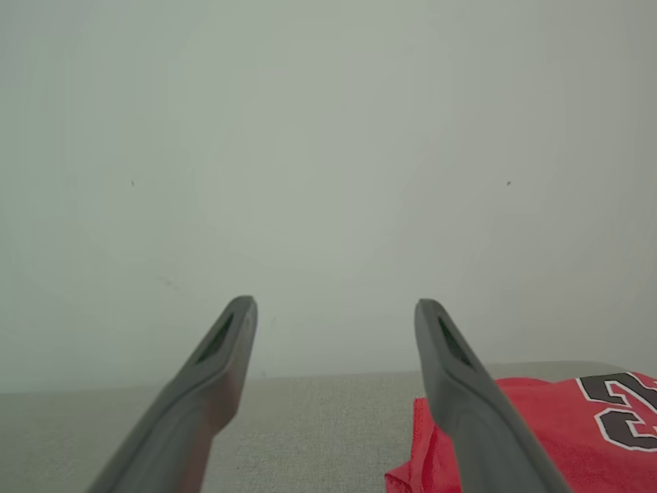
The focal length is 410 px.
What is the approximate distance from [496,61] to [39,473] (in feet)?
2.256

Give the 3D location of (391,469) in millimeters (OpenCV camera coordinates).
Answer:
(49, 172, 311)

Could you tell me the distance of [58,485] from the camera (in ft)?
1.075

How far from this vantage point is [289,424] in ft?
1.248

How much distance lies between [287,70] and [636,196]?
0.540 m

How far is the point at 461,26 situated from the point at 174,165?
451mm

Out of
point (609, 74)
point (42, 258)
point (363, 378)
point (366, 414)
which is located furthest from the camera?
point (42, 258)

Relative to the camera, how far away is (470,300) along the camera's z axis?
635 mm

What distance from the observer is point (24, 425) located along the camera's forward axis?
1.409ft

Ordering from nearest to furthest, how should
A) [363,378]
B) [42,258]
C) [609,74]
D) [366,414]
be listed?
1. [366,414]
2. [363,378]
3. [609,74]
4. [42,258]

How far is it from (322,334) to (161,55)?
477 millimetres

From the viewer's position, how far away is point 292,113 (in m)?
0.588

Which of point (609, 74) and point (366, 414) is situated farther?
point (609, 74)

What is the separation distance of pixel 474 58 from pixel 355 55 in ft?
0.536

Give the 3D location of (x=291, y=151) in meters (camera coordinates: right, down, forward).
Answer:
(-0.053, -0.138, 0.601)

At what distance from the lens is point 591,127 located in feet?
1.864

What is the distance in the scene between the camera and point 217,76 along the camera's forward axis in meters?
0.583

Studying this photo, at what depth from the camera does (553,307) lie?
0.631 meters

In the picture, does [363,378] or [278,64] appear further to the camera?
[278,64]

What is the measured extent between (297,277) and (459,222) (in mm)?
261

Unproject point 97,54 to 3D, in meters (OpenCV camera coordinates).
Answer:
(-0.328, -0.273, 0.586)

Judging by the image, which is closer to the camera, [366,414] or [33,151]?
[366,414]

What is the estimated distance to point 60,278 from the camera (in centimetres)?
66.9
